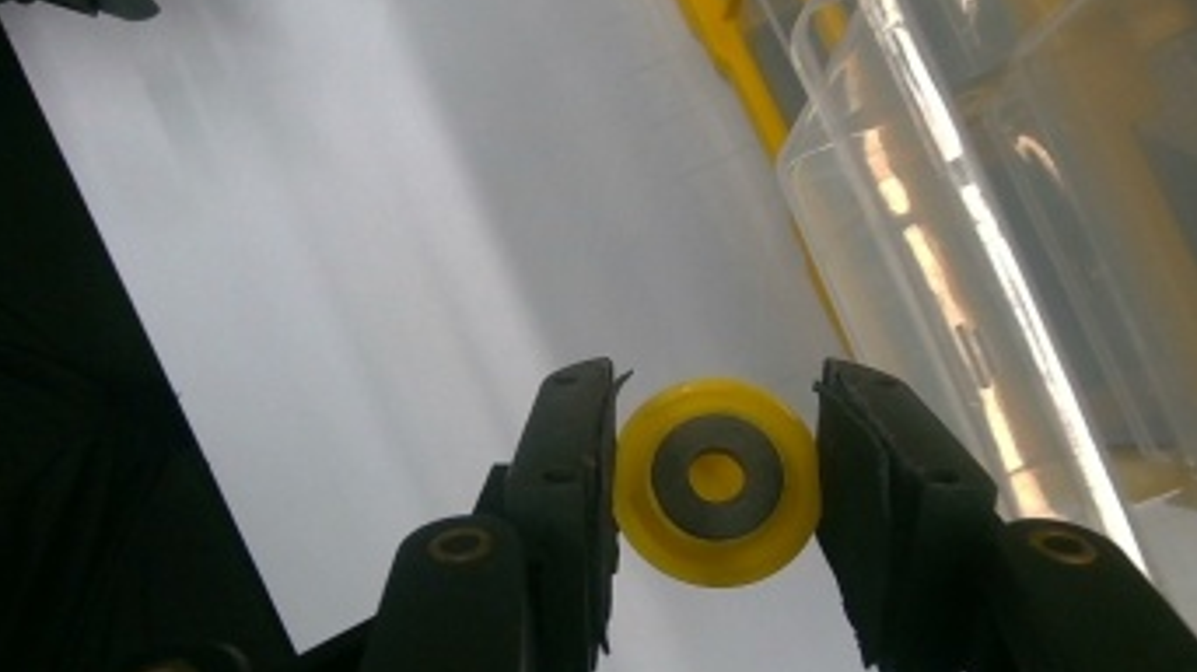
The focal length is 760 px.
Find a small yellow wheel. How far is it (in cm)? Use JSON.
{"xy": [715, 505], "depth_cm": 8.7}
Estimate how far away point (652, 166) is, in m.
0.401
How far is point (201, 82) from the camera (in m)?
0.381
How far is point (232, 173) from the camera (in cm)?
38.1
